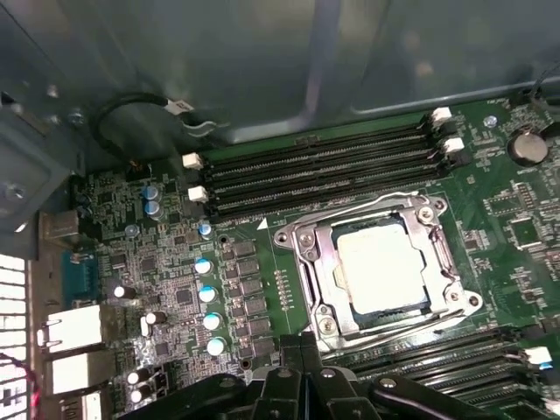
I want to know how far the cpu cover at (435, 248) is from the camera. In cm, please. 19.0
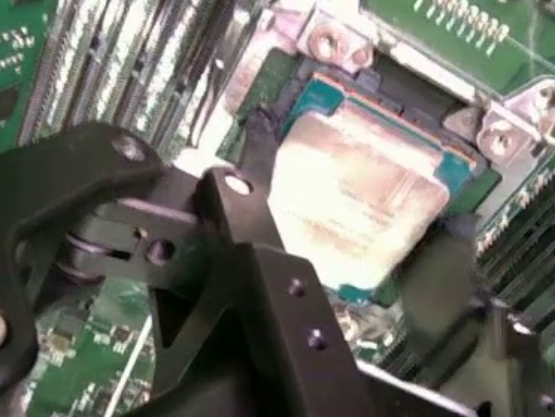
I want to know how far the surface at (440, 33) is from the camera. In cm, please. 13.0
